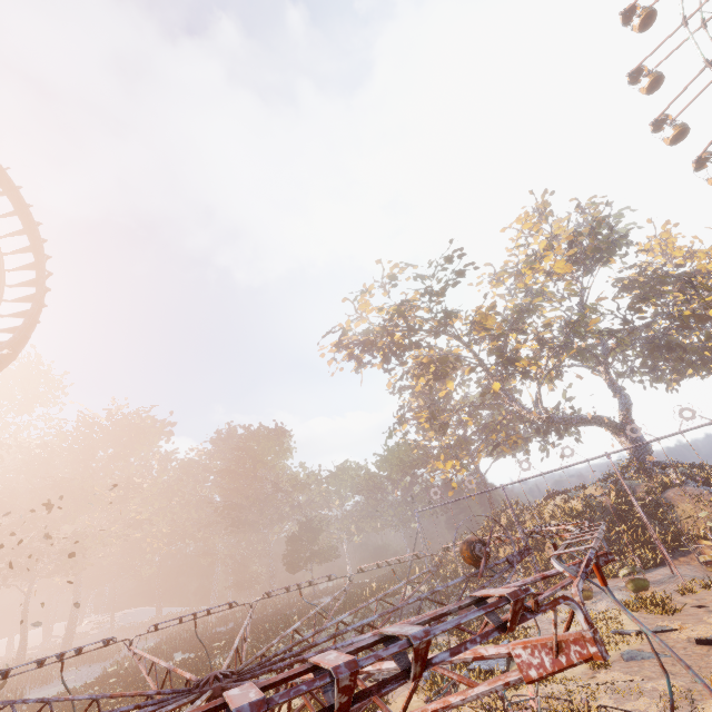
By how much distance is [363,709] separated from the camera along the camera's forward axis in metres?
3.68

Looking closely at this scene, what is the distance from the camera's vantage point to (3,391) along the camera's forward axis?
5300 centimetres

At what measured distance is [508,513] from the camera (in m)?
35.3

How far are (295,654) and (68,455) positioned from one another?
65.4 meters

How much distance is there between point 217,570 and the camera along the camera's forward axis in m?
71.8

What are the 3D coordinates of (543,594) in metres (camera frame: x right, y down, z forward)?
(1.96, 2.50, 3.73)

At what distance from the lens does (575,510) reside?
82.6 feet

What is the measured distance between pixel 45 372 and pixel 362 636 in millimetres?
67638

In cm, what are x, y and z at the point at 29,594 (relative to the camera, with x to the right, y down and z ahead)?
(-3990, 2916, 4350)

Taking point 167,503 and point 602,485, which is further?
point 167,503

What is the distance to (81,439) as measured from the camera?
2137 inches

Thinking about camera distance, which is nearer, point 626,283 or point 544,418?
point 544,418

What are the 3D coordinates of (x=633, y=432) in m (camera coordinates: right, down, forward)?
(24.83, 6.82, 31.84)

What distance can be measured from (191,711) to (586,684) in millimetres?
13122

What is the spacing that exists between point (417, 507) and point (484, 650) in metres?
63.2

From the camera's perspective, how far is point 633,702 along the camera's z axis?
7992 mm

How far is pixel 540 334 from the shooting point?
31.0 meters

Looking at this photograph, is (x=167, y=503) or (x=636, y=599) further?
(x=167, y=503)

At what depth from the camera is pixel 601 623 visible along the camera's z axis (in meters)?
14.2

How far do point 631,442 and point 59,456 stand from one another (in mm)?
69830

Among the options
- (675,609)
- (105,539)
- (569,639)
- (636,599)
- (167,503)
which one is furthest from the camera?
(167,503)

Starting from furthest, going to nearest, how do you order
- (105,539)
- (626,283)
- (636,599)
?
(626,283) → (105,539) → (636,599)

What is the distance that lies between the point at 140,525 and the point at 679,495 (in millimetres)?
66830
